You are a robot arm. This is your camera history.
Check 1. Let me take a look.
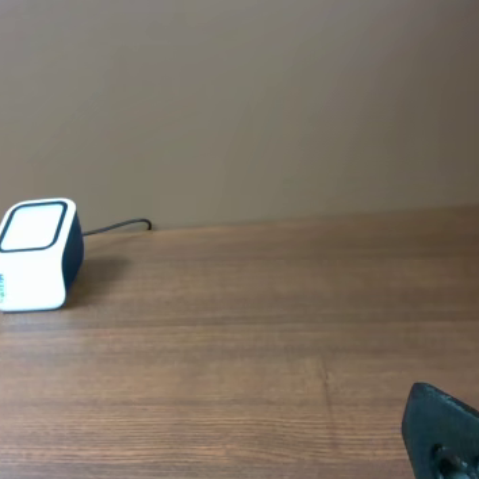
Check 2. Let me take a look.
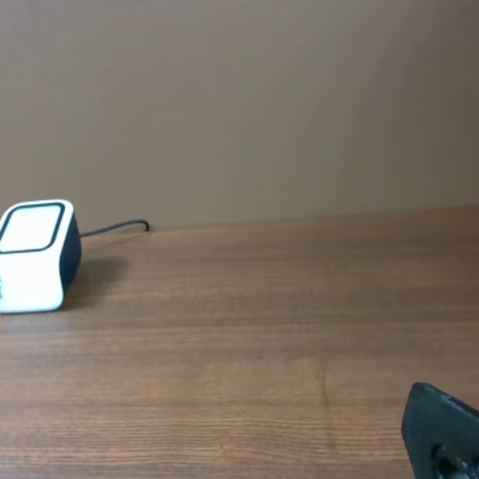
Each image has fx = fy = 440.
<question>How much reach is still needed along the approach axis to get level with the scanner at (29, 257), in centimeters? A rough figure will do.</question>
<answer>Around 34 cm</answer>
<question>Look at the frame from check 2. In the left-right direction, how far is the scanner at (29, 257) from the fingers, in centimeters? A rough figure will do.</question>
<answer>18 cm left</answer>
